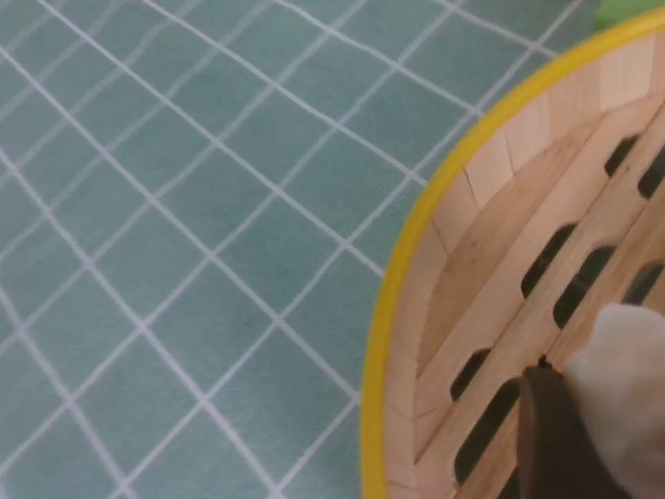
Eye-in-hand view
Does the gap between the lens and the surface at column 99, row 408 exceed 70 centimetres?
No

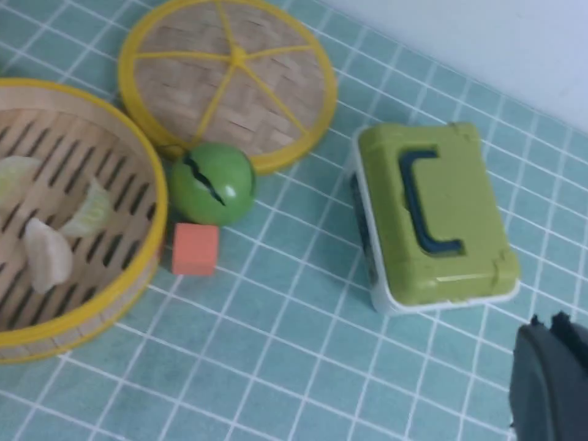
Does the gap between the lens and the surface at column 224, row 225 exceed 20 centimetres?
Yes

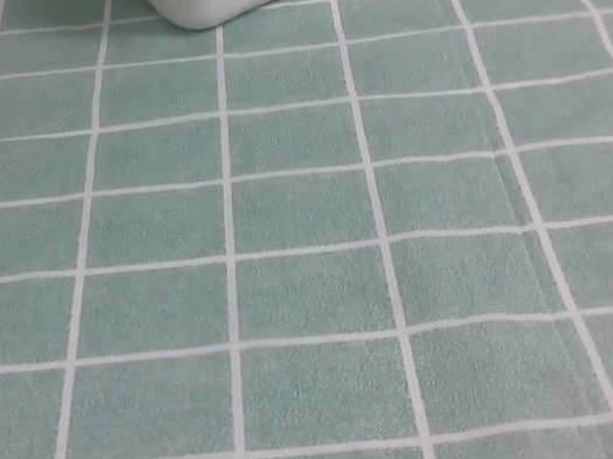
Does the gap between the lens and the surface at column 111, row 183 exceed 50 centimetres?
No

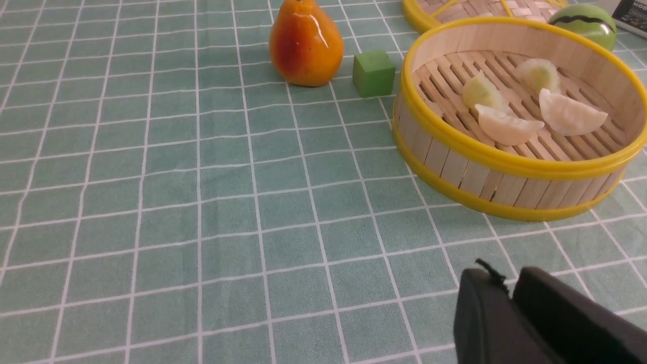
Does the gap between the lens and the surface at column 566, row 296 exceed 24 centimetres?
No

